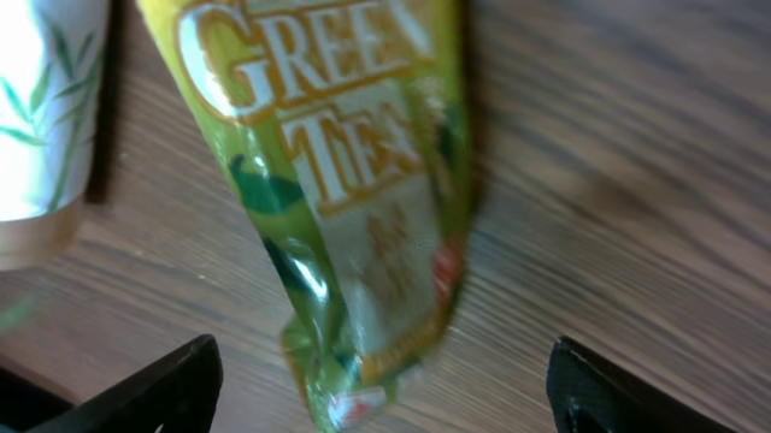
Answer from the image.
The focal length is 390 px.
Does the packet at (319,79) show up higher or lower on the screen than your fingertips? The packet at (319,79) is higher in the frame.
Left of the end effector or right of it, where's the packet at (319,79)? Left, judging by the image.
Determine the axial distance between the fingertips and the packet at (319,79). 1.2 centimeters along the approach axis.
